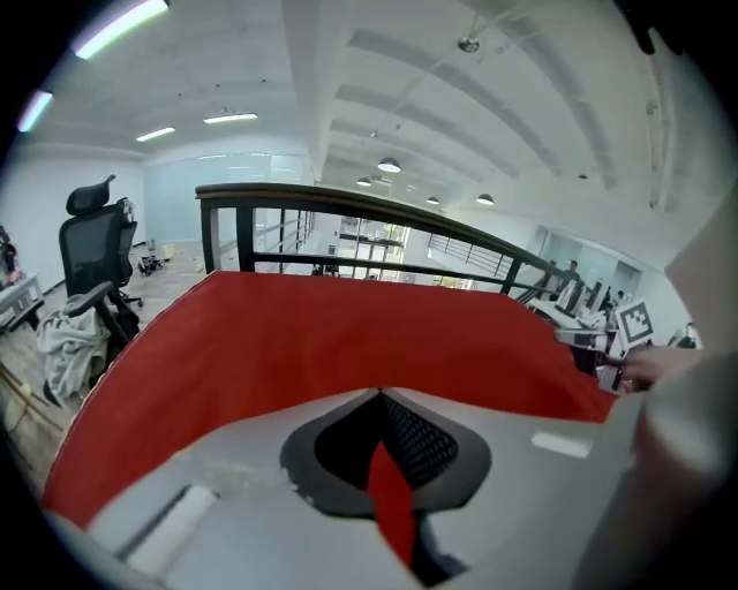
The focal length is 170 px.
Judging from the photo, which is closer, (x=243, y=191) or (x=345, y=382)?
(x=345, y=382)

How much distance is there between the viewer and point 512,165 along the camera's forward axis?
334.8 centimetres

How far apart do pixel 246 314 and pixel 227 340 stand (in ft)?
0.248

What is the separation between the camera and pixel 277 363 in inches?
8.30

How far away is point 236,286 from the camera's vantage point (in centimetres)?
36.0

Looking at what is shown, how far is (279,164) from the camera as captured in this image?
11.400ft

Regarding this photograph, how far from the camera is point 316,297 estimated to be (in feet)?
1.285

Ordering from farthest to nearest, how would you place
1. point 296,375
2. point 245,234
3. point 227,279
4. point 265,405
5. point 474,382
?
point 245,234 > point 227,279 > point 474,382 > point 296,375 > point 265,405

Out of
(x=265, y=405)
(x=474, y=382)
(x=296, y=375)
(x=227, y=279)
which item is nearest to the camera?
(x=265, y=405)

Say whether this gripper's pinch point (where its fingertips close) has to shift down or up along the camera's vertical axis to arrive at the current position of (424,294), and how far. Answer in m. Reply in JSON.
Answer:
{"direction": "up", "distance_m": 0.075}

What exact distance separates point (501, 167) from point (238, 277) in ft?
21.140

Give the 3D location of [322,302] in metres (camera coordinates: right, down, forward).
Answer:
(-0.117, 0.003, 0.377)

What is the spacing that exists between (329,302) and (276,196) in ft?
1.274

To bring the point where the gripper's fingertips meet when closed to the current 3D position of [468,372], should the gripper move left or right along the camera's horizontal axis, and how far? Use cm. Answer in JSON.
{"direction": "right", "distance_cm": 15.2}

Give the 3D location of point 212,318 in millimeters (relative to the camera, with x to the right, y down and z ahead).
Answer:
(-295, 32, 248)

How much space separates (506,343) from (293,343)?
0.468 metres

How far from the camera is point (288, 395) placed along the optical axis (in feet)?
0.576

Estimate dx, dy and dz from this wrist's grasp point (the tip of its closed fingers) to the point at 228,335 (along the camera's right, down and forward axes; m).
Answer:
(-0.241, 0.003, 0.118)

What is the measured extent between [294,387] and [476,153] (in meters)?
6.060

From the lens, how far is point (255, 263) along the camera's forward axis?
1.802ft

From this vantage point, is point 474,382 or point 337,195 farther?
point 337,195

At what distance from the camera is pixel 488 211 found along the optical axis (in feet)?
16.382

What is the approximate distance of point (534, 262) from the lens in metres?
0.926

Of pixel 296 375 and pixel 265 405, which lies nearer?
pixel 265 405

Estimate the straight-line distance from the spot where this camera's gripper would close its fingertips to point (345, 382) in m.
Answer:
0.124

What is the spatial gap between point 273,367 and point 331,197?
50.7 centimetres

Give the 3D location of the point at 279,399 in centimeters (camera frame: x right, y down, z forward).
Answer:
(-10.9, 11.3, 16.9)
